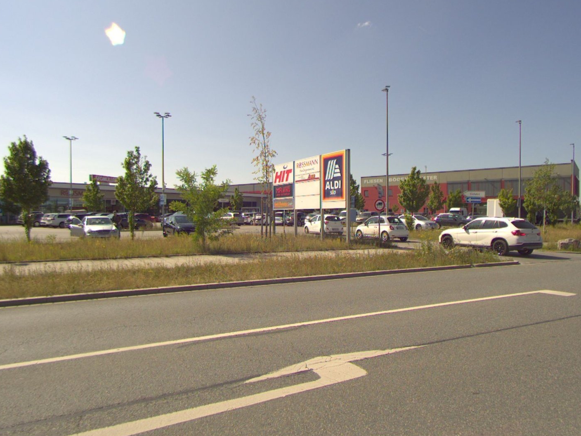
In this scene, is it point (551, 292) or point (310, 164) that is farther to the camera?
point (310, 164)

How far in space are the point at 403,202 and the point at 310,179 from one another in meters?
11.8

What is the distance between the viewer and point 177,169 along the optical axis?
1502 cm

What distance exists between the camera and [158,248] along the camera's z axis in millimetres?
14451

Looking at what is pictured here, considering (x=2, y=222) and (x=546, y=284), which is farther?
(x=2, y=222)

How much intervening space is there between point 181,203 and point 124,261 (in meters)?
4.40

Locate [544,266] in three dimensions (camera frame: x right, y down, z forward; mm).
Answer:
(7882, 1427, 12963)

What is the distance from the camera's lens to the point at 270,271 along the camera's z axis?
10594 millimetres

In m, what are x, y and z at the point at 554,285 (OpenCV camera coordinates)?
(5.65, 1.38, 8.95)

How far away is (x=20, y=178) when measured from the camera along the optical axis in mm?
17963

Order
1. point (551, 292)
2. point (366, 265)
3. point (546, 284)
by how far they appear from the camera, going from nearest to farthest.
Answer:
1. point (551, 292)
2. point (546, 284)
3. point (366, 265)

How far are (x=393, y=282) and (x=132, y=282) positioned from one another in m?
5.80

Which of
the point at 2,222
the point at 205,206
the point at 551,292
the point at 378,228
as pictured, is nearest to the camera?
the point at 551,292

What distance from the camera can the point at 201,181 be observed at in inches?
641

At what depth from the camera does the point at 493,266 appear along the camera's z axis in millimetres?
12535

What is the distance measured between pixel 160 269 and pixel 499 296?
7.70 meters

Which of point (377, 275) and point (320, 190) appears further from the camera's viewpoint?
point (320, 190)

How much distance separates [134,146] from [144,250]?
8782 millimetres

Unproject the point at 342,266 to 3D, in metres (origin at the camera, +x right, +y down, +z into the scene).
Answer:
(1.46, 1.30, 11.58)

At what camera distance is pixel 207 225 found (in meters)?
16.1

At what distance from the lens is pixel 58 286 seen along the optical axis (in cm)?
792

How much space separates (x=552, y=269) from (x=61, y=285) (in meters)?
12.7

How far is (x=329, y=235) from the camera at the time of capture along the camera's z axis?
75.0 ft
